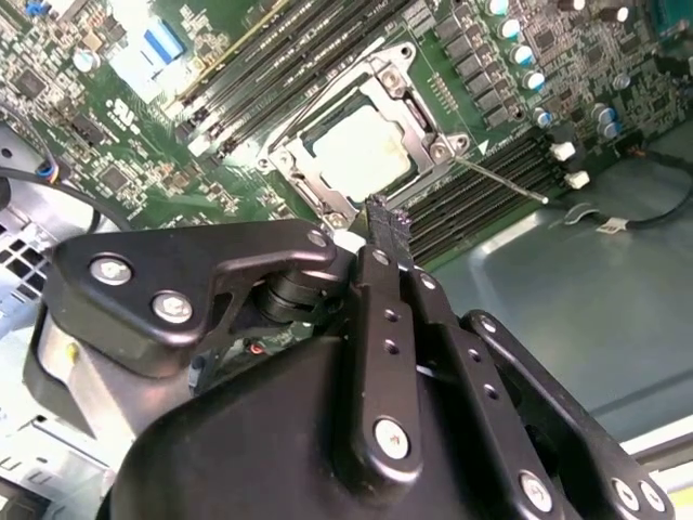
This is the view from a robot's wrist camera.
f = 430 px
Looking at this photo, what's the depth of the cpu at x=362, y=152?

Roughly 22.8cm

What depth would a depth sensor at the camera report for the surface at x=177, y=278?

Roughly 7.7cm

What's the depth to the surface at x=338, y=180?

Roughly 23.6cm

